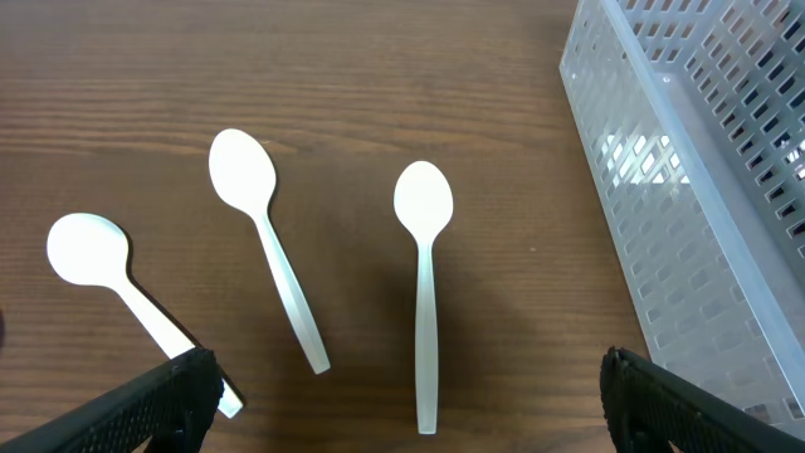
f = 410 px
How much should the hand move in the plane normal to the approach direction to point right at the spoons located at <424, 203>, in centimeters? right 1.3 centimeters, down 2.8 centimeters
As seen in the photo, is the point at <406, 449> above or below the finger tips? below
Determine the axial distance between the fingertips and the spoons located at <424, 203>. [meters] around 0.169 meters
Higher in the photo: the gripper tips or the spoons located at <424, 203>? the spoons located at <424, 203>
